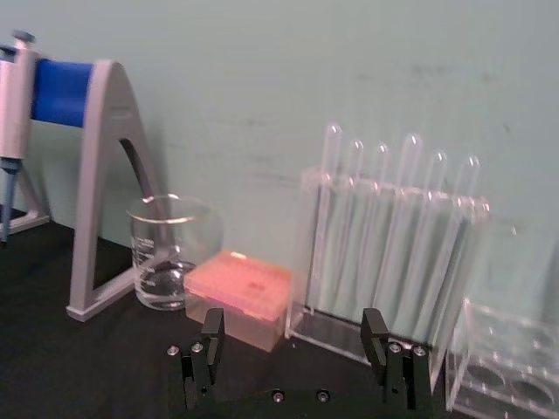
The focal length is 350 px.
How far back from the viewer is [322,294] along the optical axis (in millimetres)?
419

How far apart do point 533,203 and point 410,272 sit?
129 mm

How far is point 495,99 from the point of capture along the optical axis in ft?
0.972

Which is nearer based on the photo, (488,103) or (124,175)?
(488,103)

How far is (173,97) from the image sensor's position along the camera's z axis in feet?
1.434

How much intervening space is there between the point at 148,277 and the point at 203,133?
18.7 centimetres

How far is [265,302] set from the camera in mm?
357

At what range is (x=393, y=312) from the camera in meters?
0.387

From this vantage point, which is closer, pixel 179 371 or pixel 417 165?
pixel 179 371

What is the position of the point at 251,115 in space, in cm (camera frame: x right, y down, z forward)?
(-2.9, -10.9, 39.9)

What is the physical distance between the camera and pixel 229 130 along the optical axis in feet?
1.368

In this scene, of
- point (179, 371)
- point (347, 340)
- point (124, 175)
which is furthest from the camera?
point (124, 175)

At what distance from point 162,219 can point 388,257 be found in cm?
27.6

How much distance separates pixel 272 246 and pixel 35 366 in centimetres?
27.0

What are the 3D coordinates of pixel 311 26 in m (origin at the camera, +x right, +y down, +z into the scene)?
(0.034, -0.184, 0.343)

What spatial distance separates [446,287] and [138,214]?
0.350 meters

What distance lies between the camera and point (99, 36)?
0.457 m

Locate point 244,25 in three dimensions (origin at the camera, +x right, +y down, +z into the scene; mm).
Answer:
(-35, -200, 371)

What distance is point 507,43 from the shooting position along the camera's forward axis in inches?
11.10

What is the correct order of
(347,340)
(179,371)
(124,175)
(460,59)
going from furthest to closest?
(124,175) → (347,340) → (460,59) → (179,371)

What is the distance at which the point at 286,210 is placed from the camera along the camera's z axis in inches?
16.42

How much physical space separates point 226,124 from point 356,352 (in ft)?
0.982
